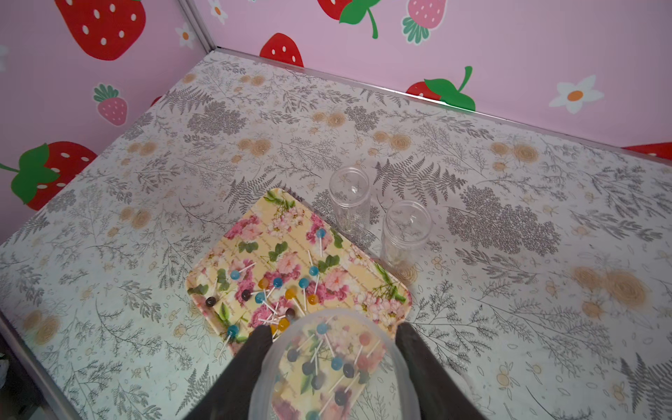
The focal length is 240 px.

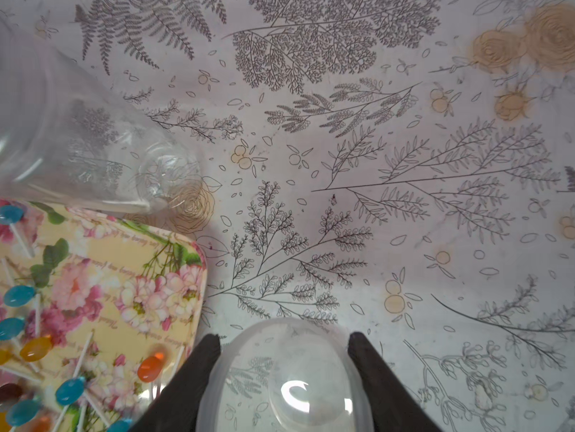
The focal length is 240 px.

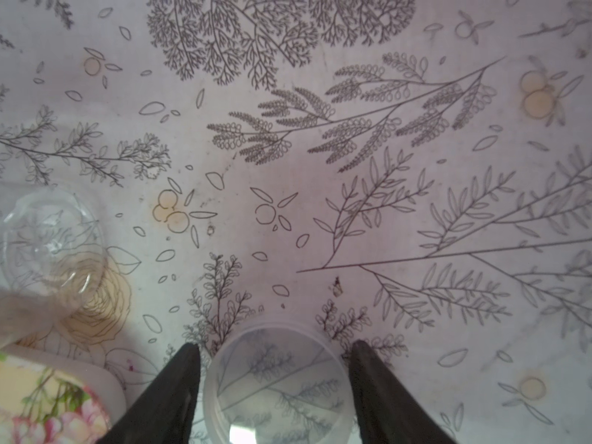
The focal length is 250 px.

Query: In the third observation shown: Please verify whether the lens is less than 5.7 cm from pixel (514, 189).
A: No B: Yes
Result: A
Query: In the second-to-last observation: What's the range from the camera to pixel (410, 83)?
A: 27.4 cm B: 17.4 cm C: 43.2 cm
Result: B
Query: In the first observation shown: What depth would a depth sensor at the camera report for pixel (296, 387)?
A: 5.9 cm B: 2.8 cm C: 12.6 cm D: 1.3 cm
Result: C
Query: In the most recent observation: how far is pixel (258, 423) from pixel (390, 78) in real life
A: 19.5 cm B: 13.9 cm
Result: B
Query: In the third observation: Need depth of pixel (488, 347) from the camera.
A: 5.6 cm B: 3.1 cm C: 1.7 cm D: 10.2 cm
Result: D
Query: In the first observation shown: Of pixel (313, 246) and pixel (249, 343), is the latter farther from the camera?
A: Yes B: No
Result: B
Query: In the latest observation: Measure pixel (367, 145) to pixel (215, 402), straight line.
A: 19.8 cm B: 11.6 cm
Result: B
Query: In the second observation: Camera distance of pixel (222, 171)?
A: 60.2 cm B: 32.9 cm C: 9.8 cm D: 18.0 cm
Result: D
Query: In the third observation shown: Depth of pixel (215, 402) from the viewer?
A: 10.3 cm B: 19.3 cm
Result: A
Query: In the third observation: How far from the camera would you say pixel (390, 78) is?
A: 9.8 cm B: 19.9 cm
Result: A
